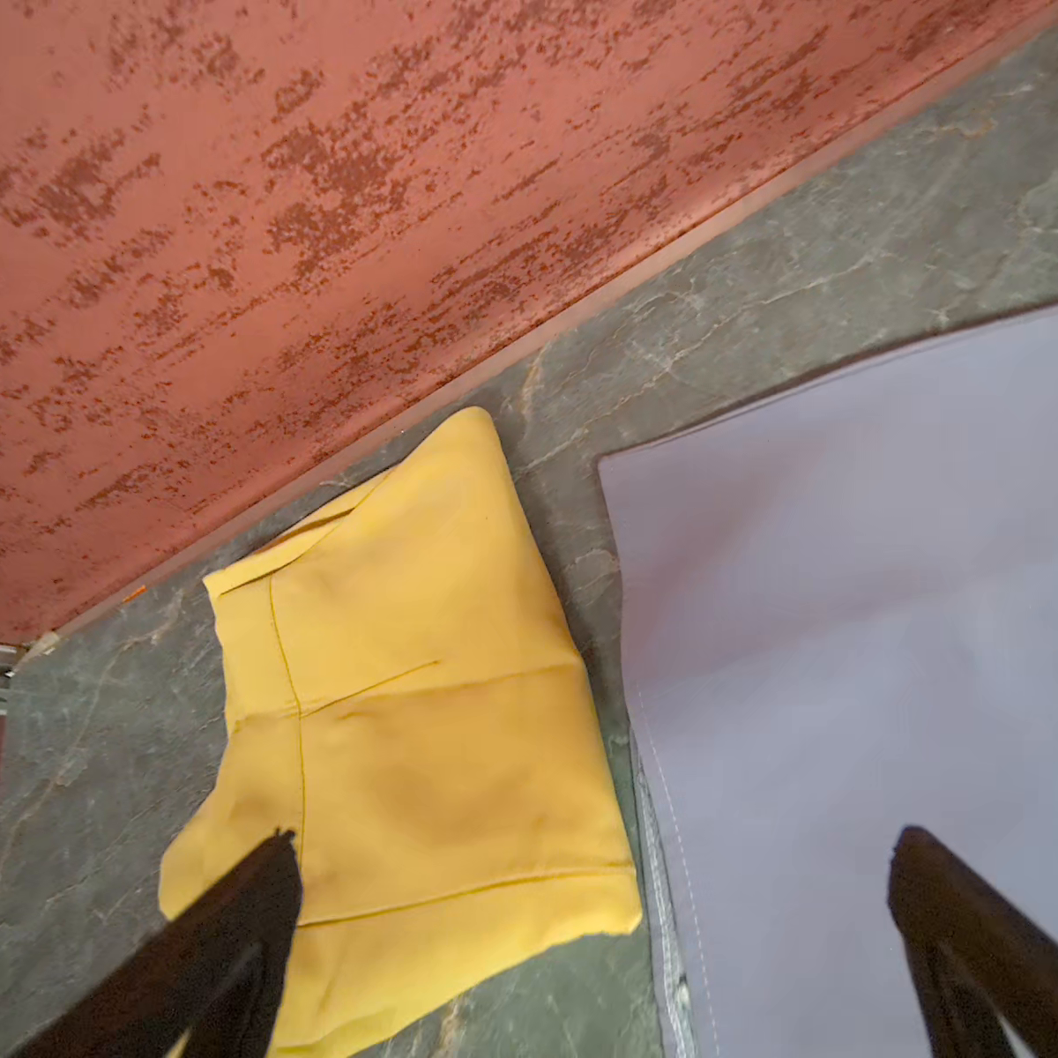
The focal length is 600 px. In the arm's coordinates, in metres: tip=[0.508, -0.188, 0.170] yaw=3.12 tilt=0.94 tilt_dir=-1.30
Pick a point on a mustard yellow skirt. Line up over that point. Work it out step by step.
Mustard yellow skirt: at (414, 697)
Spot straight below the gripper: (737, 833)
Gap right in the image ≈ -0.139 m
Gap up in the image ≈ 0.053 m
Image right, in the arm's axes = (cos(yaw), sin(yaw)) = (cos(3.12), sin(3.12)) = (-1.000, 0.022)
Image up, in the arm's axes = (-sin(yaw), cos(yaw)) = (-0.022, -1.000)
Move = gap right × image right + gap up × image up = -0.139 × (-1.000, 0.022) + 0.053 × (-0.022, -1.000) = (0.138, -0.056) m
Target = tip + move = (0.508, -0.188) + (0.138, -0.056) = (0.646, -0.244) m
Length of the move = √(0.138² + (-0.056)²) = 0.149 m
Lined up already (within 0.02 m)? 0.149 ≥ 0.02, so no
